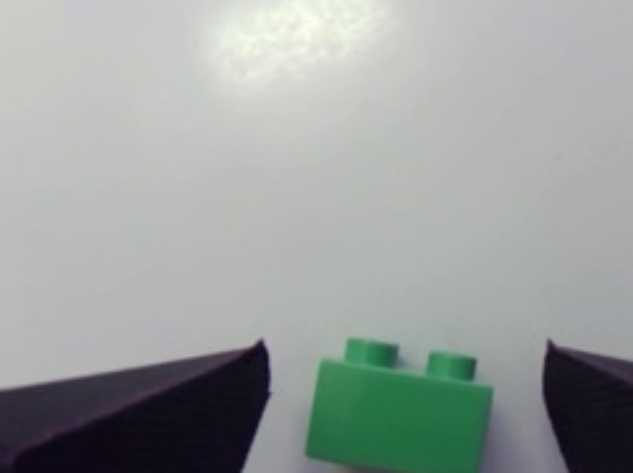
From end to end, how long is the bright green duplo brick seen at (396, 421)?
~1.2 inches
